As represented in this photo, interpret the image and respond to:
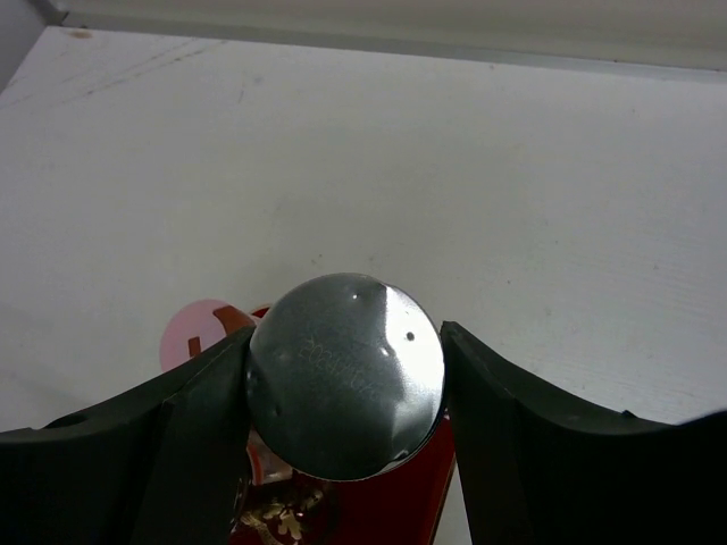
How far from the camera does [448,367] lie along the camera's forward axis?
129mm

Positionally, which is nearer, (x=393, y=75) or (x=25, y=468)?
(x=25, y=468)

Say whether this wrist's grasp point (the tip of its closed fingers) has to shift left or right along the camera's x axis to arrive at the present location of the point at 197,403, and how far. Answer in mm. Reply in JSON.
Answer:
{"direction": "left", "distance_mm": 30}

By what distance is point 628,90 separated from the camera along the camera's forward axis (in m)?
0.35

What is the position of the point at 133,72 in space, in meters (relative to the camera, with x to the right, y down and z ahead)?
(-0.244, -0.215, 0.465)

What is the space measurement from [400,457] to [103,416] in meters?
0.07

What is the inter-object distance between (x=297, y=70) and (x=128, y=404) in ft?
1.33

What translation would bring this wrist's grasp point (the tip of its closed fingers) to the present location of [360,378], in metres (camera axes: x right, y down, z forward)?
(0.004, 0.009, -0.025)

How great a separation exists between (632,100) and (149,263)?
413 millimetres

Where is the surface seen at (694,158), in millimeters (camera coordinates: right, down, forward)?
(241, -86, 323)

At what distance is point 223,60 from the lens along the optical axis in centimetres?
44.6

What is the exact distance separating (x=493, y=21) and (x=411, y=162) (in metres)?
0.14

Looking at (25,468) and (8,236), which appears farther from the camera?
(8,236)

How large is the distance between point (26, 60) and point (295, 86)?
0.34 m

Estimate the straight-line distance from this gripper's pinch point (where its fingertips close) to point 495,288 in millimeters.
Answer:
191

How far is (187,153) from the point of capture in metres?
0.41

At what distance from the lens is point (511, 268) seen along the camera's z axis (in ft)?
1.04

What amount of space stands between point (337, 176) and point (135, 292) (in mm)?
192

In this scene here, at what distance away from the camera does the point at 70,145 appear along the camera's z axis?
44.2 cm

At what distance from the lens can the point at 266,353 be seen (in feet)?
0.43

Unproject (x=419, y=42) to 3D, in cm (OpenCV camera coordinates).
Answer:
(5.0, -21.5, 40.8)

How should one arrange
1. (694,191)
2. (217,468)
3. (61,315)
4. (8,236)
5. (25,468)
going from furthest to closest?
1. (8,236)
2. (61,315)
3. (694,191)
4. (217,468)
5. (25,468)

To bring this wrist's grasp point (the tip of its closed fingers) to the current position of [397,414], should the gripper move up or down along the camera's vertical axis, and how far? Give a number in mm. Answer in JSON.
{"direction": "down", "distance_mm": 18}

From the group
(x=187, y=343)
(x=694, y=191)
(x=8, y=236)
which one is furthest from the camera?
(x=8, y=236)

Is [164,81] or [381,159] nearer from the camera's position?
[381,159]

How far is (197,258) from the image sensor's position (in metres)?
0.37

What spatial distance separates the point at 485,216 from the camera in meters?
0.34
